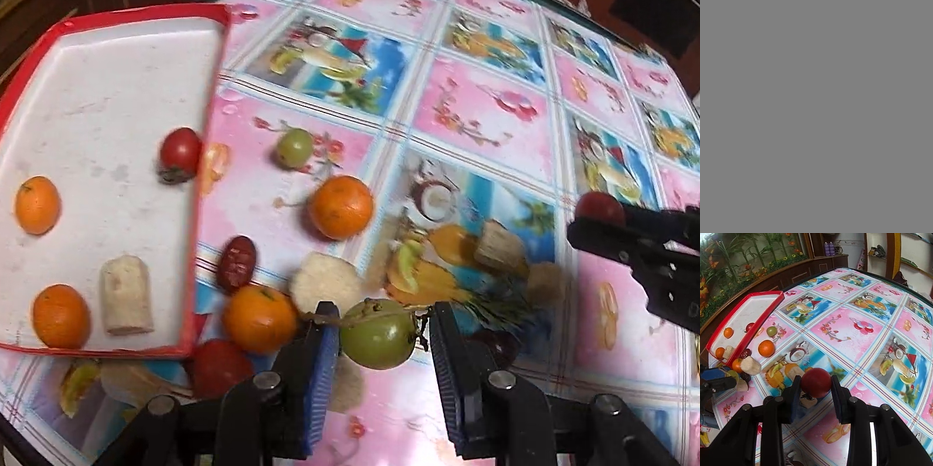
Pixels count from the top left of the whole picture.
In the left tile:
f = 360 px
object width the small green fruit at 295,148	2.4 centimetres
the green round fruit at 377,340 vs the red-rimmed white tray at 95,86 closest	the green round fruit
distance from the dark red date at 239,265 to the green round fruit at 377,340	9.6 centimetres
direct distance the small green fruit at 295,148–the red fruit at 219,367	13.4 centimetres
